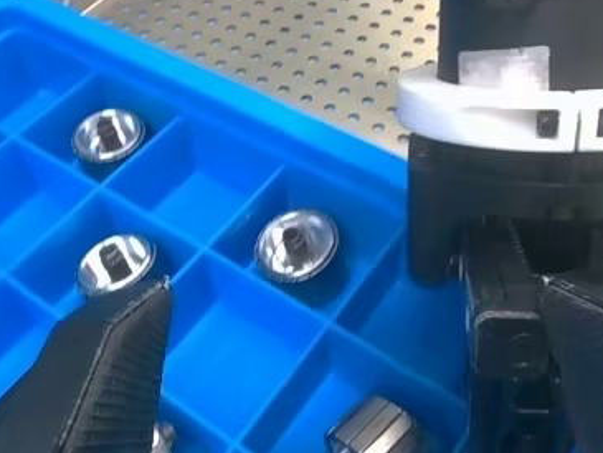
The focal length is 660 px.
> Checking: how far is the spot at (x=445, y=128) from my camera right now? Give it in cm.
13.7
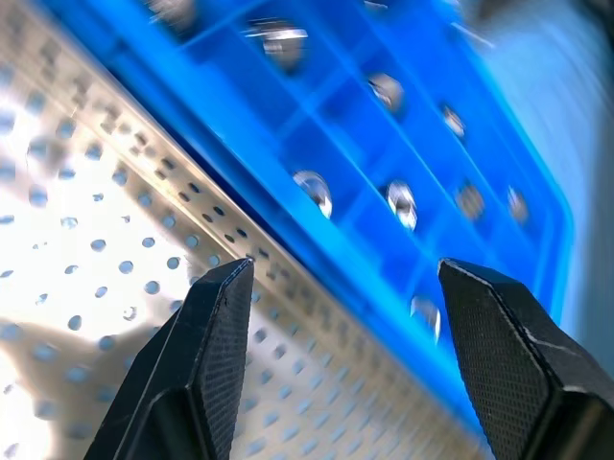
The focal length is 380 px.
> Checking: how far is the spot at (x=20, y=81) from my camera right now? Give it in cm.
14.3
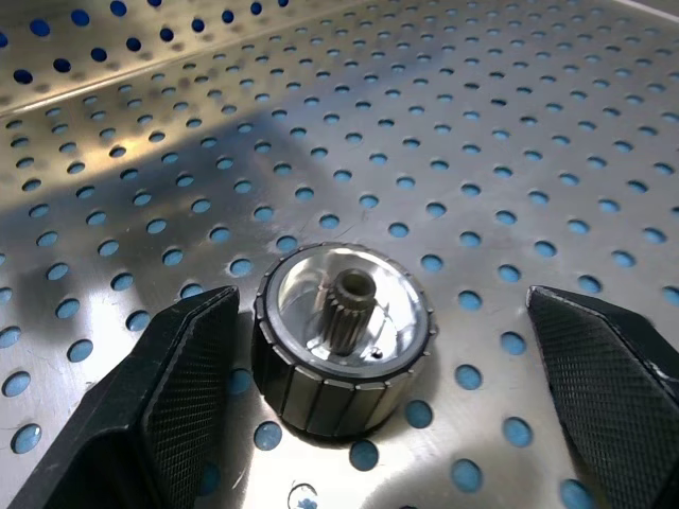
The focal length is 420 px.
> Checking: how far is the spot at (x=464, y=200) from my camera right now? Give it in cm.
13.0
